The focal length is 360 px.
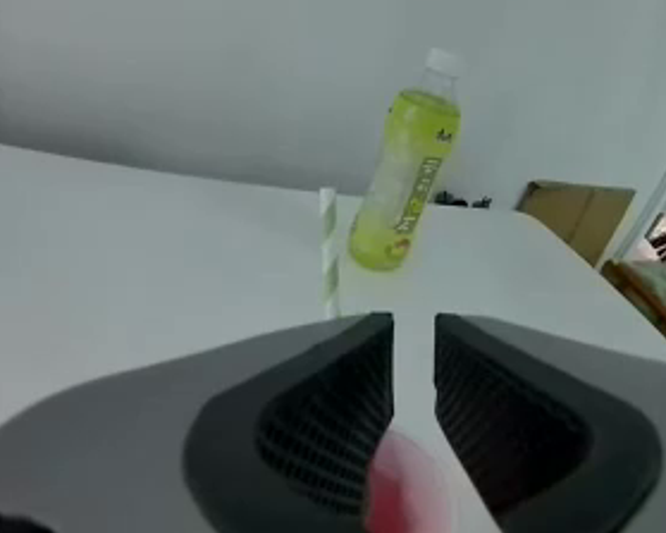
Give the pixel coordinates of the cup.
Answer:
[407,510]

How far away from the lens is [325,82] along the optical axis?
481 mm

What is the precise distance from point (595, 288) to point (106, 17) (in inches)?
28.98

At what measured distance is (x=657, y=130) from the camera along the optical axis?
804 mm

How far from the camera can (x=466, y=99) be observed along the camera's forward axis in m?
0.56

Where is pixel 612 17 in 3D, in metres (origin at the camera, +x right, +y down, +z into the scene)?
(0.591, -0.499, 0.486)

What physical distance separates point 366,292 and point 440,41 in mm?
413

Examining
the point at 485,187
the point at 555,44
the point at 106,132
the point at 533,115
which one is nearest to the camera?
the point at 106,132

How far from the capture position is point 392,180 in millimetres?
302

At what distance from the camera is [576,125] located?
68.0 centimetres

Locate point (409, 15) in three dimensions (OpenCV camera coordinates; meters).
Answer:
(0.101, -0.363, 0.429)

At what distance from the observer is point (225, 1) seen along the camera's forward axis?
1.219 feet

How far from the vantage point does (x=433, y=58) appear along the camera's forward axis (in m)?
0.25

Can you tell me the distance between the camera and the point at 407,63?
0.48 m

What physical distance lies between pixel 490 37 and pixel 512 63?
3.13 inches

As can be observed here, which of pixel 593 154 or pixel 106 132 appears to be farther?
pixel 593 154

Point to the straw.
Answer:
(330, 252)

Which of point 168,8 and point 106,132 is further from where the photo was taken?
point 106,132

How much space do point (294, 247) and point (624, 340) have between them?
1.291ft
